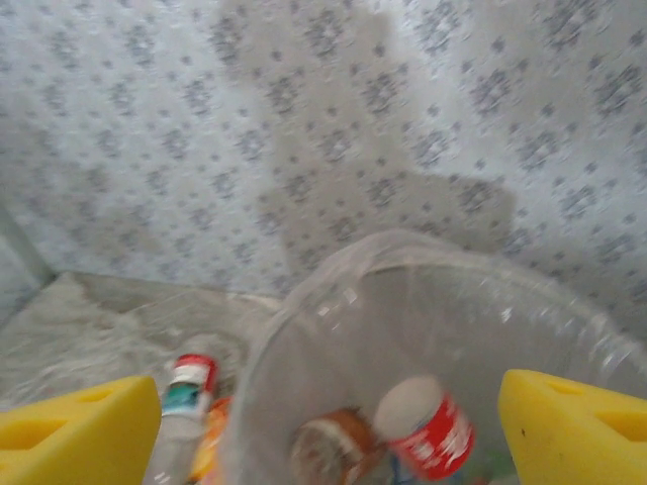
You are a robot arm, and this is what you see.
To stack the brown bottle located at (x=326, y=454) on top of the red-label bottle located at (x=430, y=434), which way across the picture must the brown bottle located at (x=326, y=454) be moved, right or left? right
If this photo were cropped to just its right half, would most of the red-label bottle located at (x=430, y=434) survive the crop? yes
